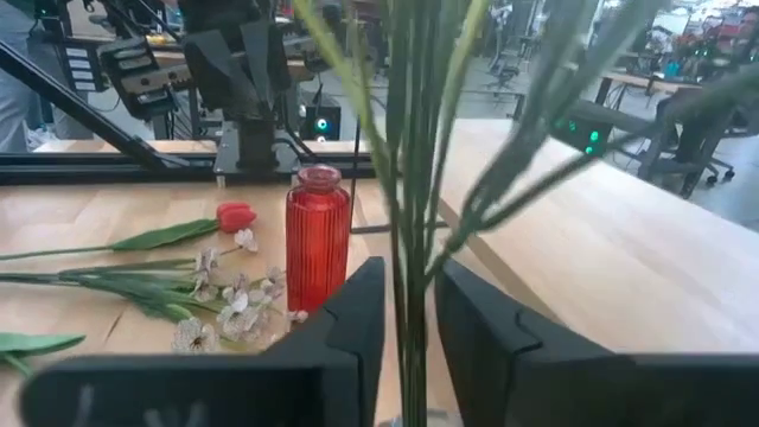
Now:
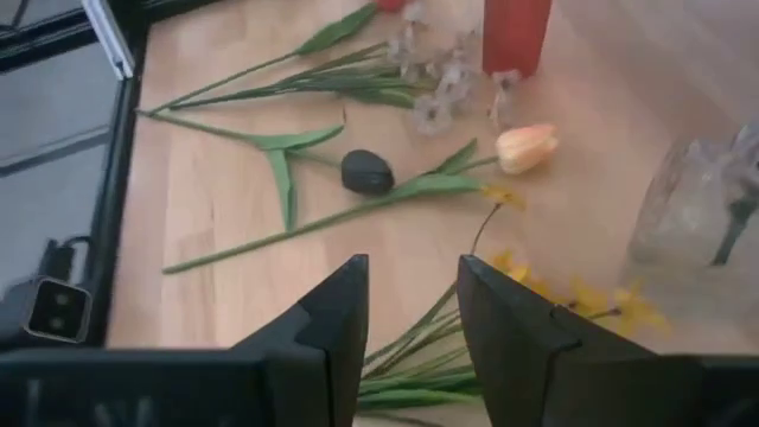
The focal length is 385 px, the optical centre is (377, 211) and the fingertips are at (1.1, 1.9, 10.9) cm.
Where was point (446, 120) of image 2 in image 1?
[213, 350]
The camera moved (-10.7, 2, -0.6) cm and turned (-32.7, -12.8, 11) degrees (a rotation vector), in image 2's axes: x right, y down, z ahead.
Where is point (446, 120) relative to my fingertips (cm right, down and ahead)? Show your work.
In image 1: (213, 350)
Lens distortion: small
Without the rotation = (213, 350) rotated by (32.7, 12.8, -11) degrees = (320, 140)
Shift in x = 320 - 446 = -126 px
Pixels from centre = 320 - 377 = -57 px
Depth = (focal length × move right - pixels from centre × move ahead) / shift = (385 × (-10.7) - (-57) × (-0.6)) / (-126) = (-4119.5 - 34.2) / (-126) = -4153.7 / (-126) = 33.0 cm
Right of the camera = (x - centre x) × depth / focal length = (446 - 377) × 33.0 / 385 = 5.9 cm
Down from the camera = (y - centre y) × depth / focal length = (120 - 211) × 33.0 / 385 = -7.8 cm
From the fingertips = (right, down, depth) - fingertips = (5.9, -7.8, 33.0) - (1.1, 1.9, 10.9) = (4.8, -9.7, 22.1) cm
Between the fingers? no
